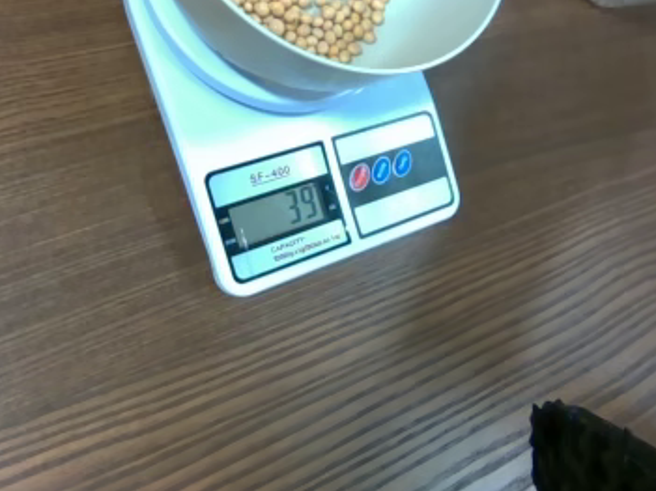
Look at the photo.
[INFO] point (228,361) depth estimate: 295 mm
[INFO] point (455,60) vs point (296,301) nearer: Point (296,301)
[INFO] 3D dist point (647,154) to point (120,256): 373 mm
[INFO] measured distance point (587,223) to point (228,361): 258 mm
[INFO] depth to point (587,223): 415 mm
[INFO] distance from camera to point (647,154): 450 mm
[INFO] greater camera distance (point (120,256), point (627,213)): Point (627,213)
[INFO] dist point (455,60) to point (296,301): 188 mm
